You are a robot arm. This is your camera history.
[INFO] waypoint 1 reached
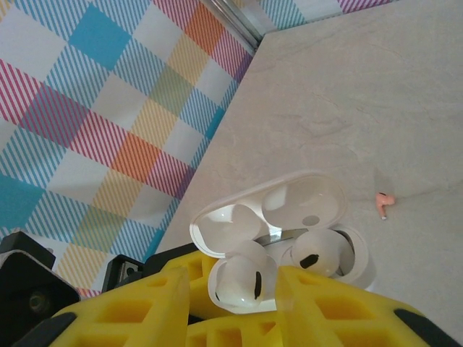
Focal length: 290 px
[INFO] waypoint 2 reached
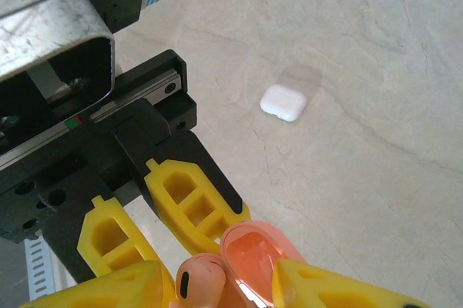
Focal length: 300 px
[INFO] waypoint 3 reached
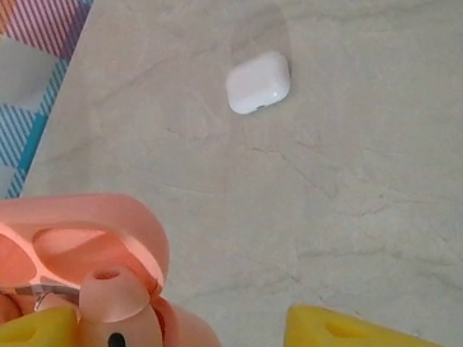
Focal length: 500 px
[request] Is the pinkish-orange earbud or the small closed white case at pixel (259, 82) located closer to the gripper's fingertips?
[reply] the pinkish-orange earbud
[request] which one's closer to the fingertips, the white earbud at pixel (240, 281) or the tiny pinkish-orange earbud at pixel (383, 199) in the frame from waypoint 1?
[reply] the white earbud
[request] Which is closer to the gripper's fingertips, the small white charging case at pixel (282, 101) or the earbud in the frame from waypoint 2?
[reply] the earbud
